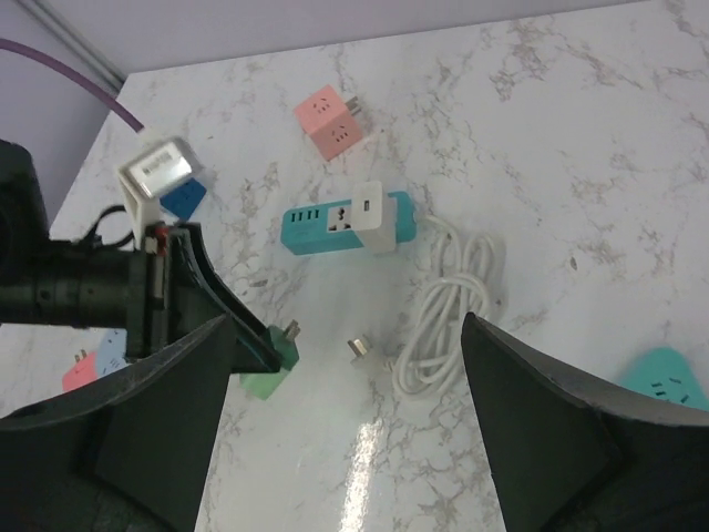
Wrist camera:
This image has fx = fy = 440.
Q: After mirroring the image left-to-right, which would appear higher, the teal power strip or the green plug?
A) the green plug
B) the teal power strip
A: B
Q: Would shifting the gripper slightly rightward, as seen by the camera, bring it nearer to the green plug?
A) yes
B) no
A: B
